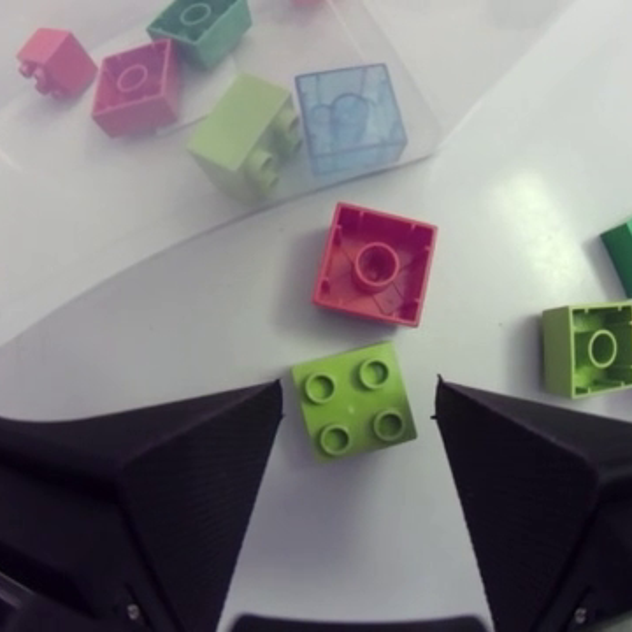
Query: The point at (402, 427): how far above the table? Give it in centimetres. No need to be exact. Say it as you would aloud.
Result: two centimetres
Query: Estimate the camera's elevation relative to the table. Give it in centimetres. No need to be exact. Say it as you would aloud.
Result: fourteen centimetres
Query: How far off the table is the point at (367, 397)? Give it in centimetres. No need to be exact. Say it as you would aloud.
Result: two centimetres
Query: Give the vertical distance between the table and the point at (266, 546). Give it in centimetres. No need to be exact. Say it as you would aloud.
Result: zero centimetres
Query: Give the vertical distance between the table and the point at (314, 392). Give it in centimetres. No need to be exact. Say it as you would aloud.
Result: two centimetres
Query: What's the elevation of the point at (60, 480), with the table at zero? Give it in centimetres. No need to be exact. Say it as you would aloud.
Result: nine centimetres
